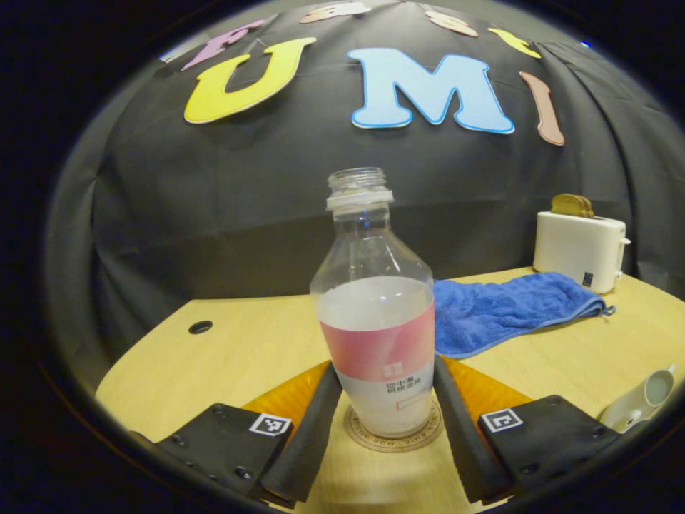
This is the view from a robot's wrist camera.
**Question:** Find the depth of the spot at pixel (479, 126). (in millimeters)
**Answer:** ~352 millimeters

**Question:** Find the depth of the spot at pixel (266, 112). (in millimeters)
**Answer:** ~369 millimeters

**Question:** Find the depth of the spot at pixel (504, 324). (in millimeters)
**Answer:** ~241 millimeters

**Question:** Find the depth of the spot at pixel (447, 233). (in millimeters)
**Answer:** ~433 millimeters

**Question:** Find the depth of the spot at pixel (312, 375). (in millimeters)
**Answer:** ~119 millimeters

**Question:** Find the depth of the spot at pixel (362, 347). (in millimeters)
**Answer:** ~93 millimeters

